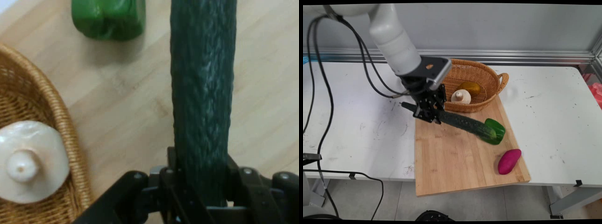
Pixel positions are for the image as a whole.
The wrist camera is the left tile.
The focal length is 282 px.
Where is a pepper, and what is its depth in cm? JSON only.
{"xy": [108, 17], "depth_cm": 25.5}
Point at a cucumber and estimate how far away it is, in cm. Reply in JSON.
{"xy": [203, 93], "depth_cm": 13.3}
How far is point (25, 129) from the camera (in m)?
0.268
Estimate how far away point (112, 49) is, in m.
0.310
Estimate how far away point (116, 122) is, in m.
0.303
